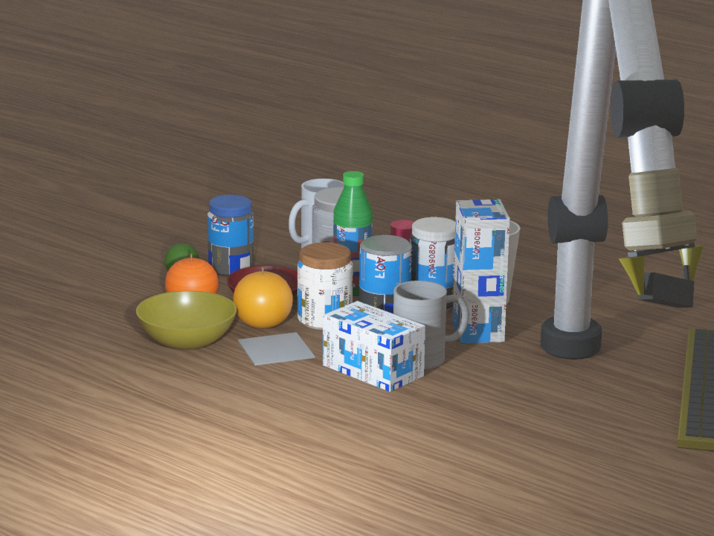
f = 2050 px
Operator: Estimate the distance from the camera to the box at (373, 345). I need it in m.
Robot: 2.72 m.
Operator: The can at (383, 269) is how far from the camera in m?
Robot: 2.90 m.
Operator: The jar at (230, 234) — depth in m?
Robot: 3.06 m.
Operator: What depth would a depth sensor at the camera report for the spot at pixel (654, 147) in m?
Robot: 2.30 m.
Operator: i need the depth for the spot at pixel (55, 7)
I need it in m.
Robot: 4.57 m.
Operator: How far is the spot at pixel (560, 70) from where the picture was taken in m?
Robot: 4.14 m.
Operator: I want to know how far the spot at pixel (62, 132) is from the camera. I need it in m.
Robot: 3.73 m.
